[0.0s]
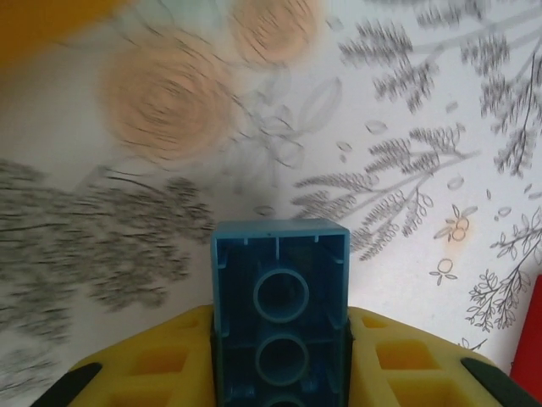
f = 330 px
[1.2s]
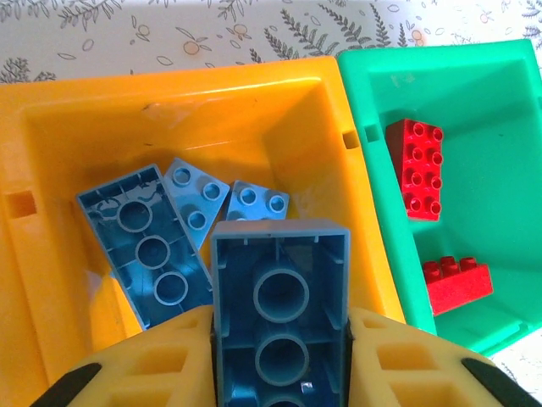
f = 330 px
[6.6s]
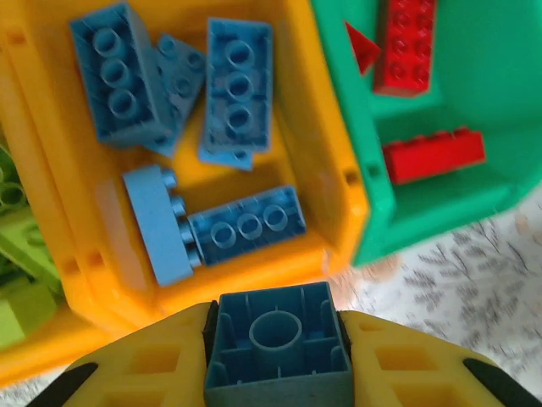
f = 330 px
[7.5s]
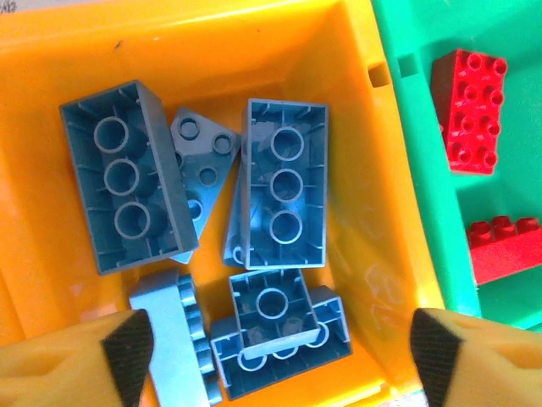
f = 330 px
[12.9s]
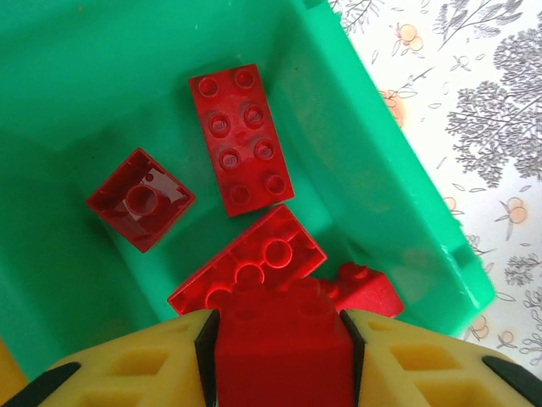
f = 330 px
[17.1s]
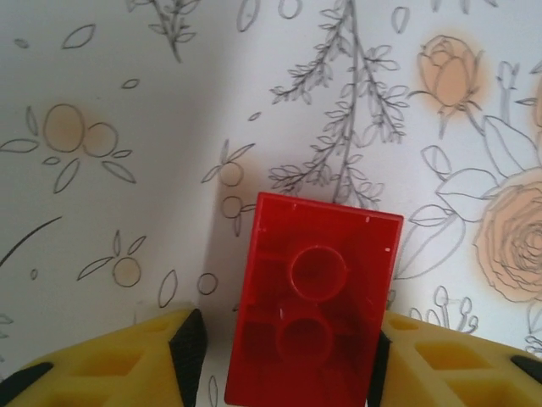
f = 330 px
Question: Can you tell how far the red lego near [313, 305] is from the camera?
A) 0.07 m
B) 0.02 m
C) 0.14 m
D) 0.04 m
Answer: A) 0.07 m

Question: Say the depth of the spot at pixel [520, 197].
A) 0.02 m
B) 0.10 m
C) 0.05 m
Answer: B) 0.10 m

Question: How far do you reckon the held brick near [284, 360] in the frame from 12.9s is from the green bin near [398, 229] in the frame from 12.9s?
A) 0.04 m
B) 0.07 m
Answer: B) 0.07 m

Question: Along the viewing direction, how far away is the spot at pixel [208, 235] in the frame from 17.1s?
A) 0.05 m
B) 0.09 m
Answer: B) 0.09 m

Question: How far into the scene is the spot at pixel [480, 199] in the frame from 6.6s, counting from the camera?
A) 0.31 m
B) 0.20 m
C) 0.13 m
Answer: B) 0.20 m

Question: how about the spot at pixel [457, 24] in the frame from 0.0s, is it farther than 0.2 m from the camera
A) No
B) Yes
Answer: A) No

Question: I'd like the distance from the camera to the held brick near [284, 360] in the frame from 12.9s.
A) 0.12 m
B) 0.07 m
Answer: B) 0.07 m

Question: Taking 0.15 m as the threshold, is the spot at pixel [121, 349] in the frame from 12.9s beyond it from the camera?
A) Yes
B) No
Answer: B) No

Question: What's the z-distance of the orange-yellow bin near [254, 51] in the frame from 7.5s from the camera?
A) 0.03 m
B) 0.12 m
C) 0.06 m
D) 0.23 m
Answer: B) 0.12 m

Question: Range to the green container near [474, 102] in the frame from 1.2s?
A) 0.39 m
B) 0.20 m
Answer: B) 0.20 m

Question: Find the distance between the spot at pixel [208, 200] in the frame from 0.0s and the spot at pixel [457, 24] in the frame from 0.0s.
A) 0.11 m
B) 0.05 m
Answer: A) 0.11 m

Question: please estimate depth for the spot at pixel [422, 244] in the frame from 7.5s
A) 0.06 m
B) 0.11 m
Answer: B) 0.11 m

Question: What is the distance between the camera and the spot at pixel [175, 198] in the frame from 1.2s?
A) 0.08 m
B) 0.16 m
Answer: B) 0.16 m

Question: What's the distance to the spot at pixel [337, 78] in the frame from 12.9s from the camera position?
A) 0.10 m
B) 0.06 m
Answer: A) 0.10 m

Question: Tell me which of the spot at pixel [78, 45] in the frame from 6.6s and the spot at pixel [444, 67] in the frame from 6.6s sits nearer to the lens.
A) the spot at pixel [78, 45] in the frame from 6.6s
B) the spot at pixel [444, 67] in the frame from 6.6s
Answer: A) the spot at pixel [78, 45] in the frame from 6.6s

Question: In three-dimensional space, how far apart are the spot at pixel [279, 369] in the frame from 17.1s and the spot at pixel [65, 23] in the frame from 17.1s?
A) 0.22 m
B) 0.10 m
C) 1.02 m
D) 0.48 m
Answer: B) 0.10 m

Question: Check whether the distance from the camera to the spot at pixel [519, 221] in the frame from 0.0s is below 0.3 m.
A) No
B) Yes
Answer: B) Yes

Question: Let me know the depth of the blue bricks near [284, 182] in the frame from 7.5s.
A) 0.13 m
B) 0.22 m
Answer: A) 0.13 m

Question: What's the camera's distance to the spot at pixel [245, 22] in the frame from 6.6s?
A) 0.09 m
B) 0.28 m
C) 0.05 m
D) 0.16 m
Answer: D) 0.16 m

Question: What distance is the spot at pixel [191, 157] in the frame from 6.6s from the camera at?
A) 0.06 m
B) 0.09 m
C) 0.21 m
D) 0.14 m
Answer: C) 0.21 m

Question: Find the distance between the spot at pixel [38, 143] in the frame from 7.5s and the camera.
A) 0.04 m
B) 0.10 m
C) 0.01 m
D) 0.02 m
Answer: B) 0.10 m

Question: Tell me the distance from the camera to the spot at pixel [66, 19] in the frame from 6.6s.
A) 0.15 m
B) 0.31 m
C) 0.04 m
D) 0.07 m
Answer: A) 0.15 m

